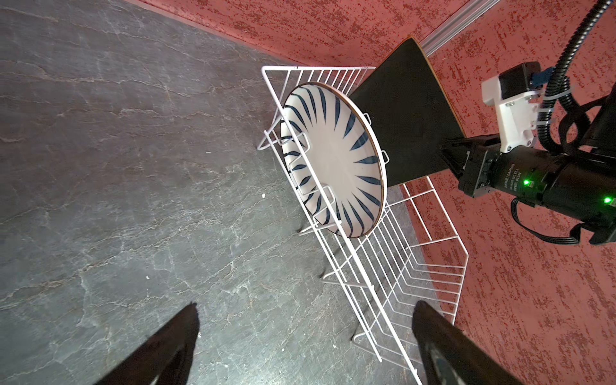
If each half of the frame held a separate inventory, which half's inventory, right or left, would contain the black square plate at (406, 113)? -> right
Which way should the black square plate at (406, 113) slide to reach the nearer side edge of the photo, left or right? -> right
